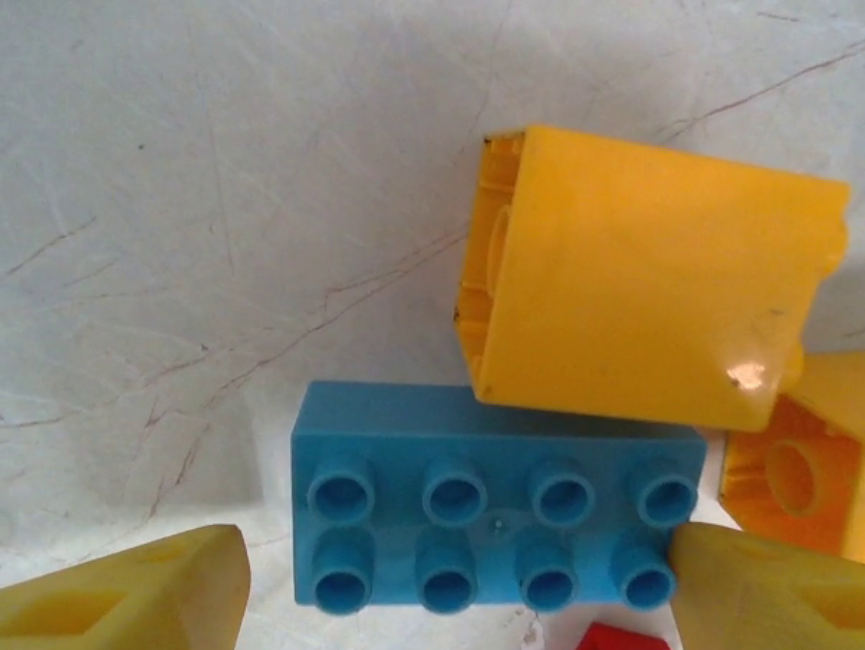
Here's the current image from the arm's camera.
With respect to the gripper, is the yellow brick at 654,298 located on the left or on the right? right
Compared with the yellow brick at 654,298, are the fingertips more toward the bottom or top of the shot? bottom
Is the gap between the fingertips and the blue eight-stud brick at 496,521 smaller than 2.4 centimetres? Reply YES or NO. YES
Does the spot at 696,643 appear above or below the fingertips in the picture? below
